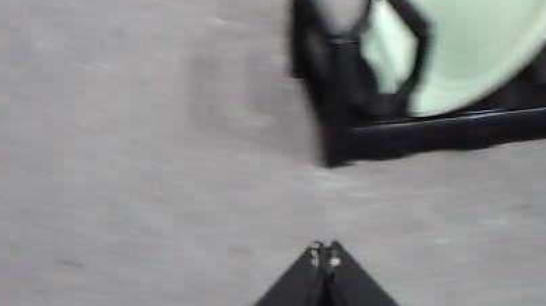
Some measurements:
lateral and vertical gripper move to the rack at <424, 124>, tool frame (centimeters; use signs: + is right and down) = 5.6, 4.3
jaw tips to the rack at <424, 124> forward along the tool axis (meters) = 0.214
